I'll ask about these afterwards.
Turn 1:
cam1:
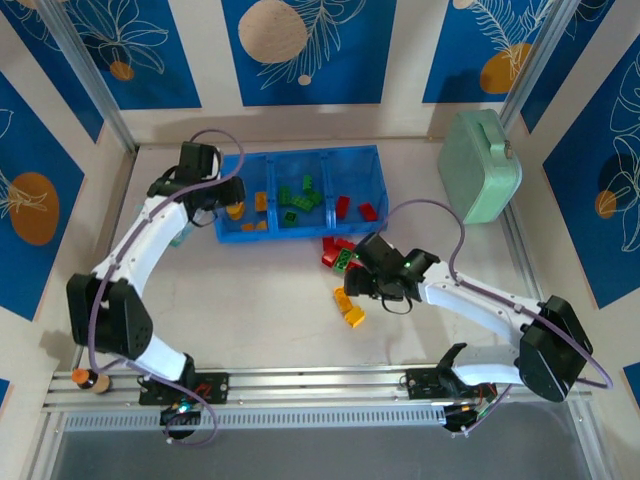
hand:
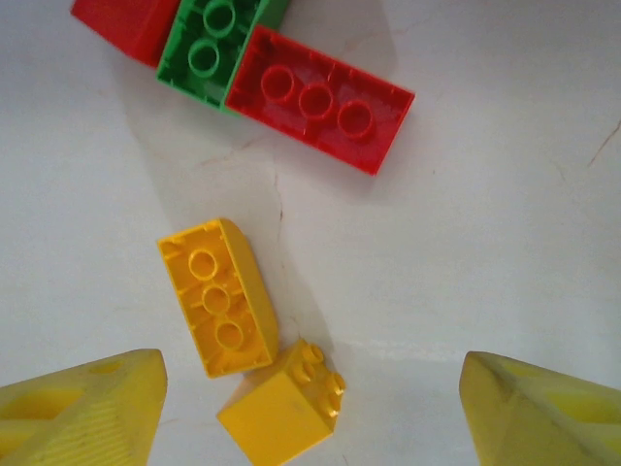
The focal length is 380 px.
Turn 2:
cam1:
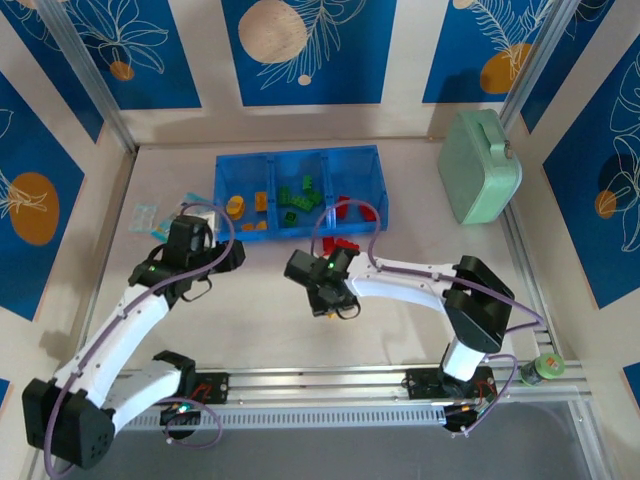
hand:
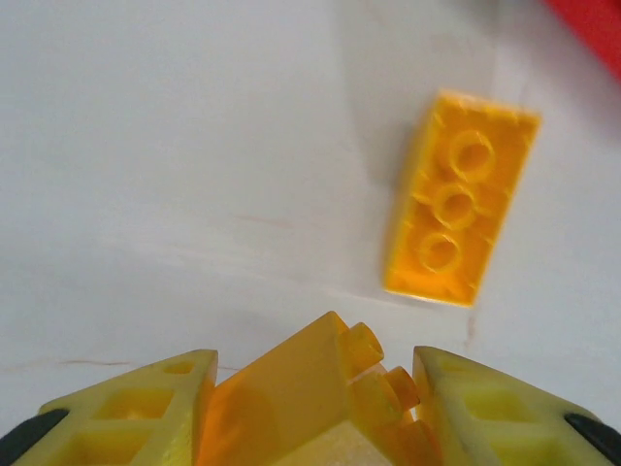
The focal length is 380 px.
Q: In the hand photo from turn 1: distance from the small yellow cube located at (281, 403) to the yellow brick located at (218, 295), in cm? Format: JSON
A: {"result_cm": 5.1}
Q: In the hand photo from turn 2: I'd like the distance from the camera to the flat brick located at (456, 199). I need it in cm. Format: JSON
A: {"result_cm": 12.0}
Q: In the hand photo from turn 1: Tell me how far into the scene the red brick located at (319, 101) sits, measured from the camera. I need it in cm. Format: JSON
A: {"result_cm": 14.1}
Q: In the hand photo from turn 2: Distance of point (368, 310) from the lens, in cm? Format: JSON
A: {"result_cm": 15.2}
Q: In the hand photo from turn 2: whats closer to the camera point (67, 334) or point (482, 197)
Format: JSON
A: {"result": "point (482, 197)"}
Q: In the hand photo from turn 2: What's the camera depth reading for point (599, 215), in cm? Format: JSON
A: {"result_cm": 14.1}
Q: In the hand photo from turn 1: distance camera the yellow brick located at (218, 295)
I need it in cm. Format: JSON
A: {"result_cm": 16.2}
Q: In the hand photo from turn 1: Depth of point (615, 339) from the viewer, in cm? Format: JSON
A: {"result_cm": 14.6}
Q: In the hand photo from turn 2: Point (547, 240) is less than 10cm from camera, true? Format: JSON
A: {"result": false}
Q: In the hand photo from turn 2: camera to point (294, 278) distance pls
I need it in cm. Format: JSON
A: {"result_cm": 14.8}
